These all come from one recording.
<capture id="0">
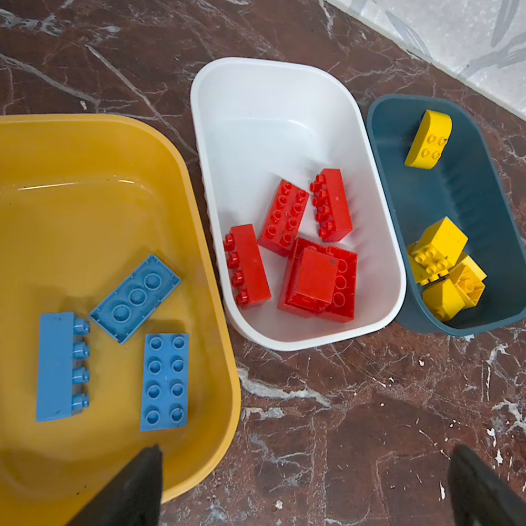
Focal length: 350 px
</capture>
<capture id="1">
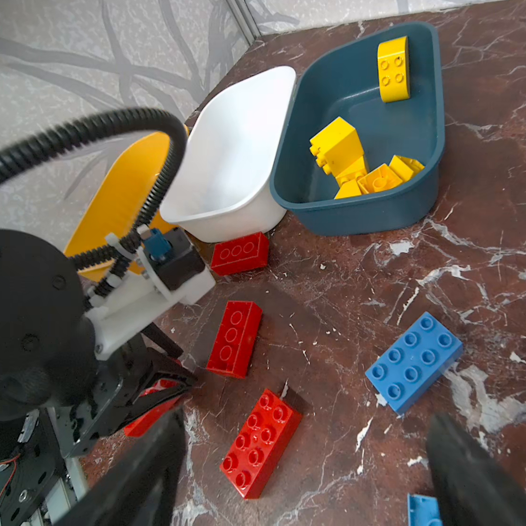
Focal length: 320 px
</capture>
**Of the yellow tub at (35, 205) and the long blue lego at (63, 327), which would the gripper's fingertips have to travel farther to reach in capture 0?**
yellow tub

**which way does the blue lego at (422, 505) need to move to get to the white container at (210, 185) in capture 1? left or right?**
left

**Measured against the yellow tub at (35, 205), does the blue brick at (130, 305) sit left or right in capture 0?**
right

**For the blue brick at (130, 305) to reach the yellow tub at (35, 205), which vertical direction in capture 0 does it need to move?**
up

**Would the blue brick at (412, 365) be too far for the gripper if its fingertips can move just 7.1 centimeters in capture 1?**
yes

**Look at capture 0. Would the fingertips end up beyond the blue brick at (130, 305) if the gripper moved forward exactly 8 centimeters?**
no

